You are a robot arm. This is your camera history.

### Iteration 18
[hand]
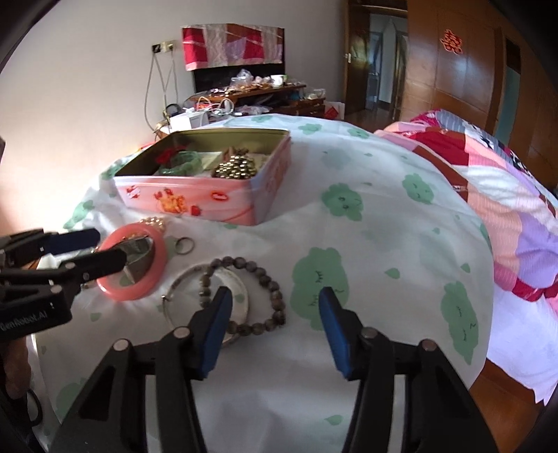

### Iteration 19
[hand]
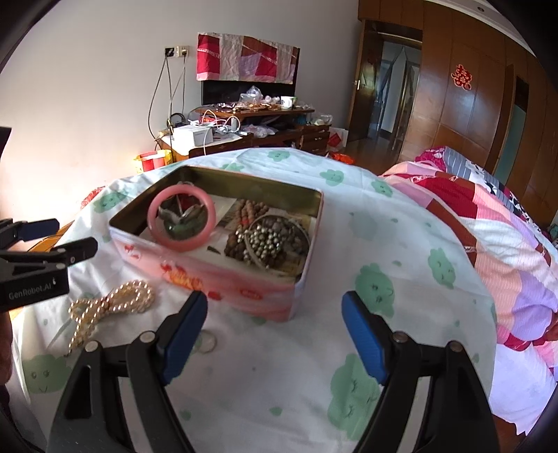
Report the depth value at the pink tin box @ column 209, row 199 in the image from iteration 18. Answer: 0.184 metres
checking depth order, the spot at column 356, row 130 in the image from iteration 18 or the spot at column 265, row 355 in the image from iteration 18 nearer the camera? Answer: the spot at column 265, row 355 in the image from iteration 18
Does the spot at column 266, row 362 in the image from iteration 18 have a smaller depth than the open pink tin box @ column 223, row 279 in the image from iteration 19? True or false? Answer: true
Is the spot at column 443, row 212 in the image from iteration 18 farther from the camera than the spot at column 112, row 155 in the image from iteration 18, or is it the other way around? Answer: the spot at column 112, row 155 in the image from iteration 18
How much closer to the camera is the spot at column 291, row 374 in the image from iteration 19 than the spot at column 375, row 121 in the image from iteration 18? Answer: 2.595 metres
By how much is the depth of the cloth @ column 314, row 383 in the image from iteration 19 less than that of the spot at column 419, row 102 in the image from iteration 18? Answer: 1.697 metres
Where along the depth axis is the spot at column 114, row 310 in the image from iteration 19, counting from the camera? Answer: 0.141 metres
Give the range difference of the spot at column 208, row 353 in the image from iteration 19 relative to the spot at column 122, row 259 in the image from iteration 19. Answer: -0.052 metres
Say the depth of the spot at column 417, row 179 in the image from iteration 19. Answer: 0.615 metres
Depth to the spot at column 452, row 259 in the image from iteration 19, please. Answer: 0.217 metres
